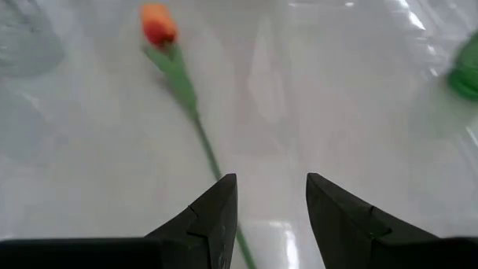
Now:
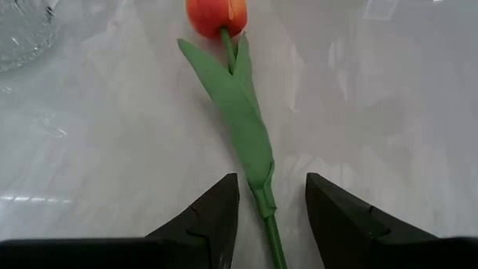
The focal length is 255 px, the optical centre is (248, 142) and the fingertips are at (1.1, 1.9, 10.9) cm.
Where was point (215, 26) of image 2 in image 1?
[160, 38]
